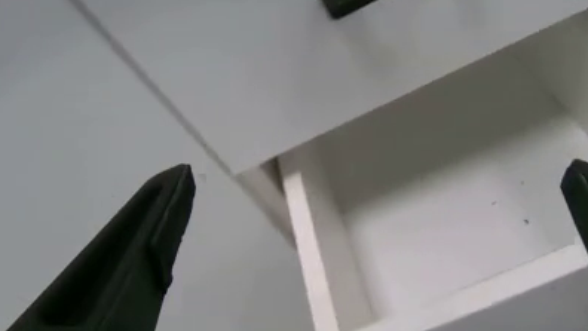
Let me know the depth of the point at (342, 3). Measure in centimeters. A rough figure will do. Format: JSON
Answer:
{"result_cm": 34}
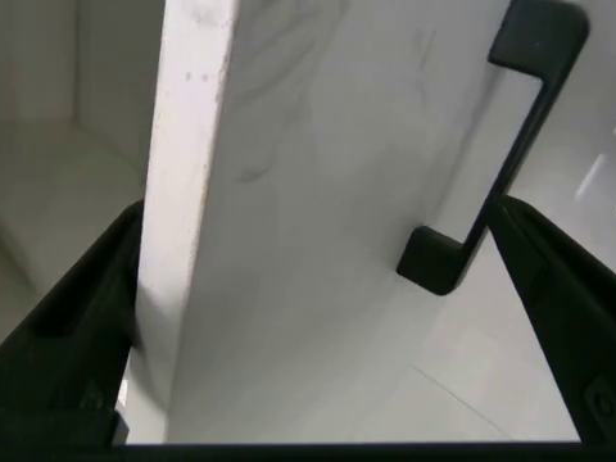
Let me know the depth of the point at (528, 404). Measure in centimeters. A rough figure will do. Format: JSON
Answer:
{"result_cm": 55}
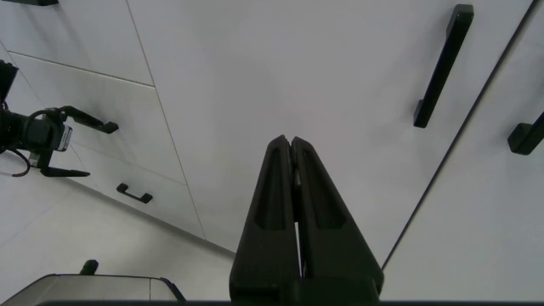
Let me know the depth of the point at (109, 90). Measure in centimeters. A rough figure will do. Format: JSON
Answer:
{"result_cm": 45}
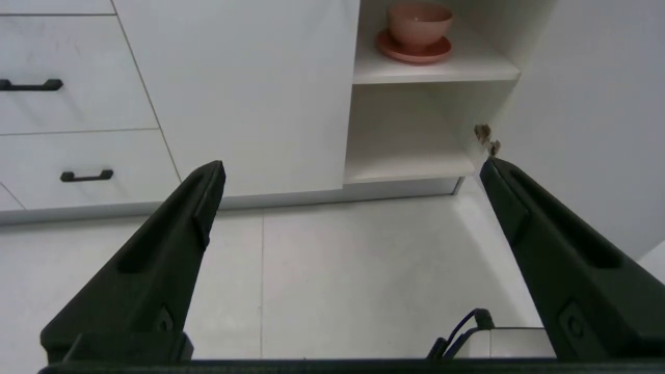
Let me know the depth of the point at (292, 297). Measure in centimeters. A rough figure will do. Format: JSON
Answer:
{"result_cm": 77}
